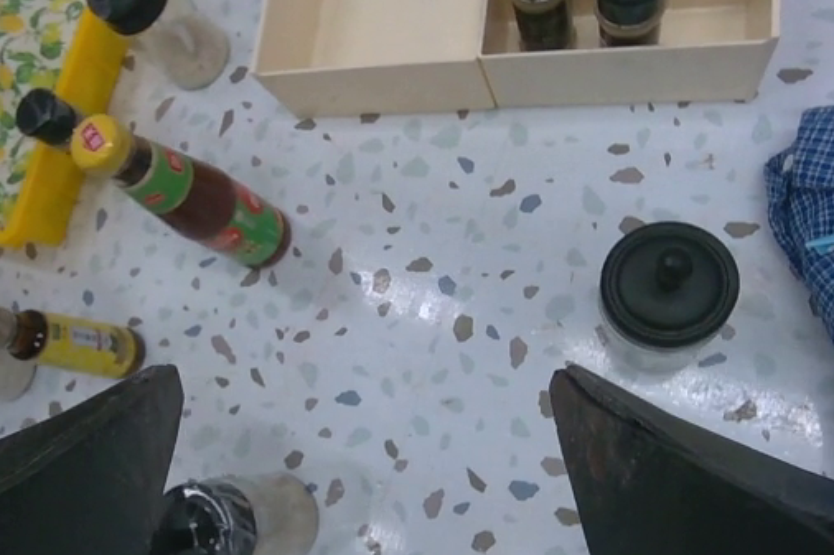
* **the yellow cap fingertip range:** 10.4 inches.
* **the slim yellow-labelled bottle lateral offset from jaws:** Left by 8.7 inches.
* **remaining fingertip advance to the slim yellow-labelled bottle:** 7.3 inches.
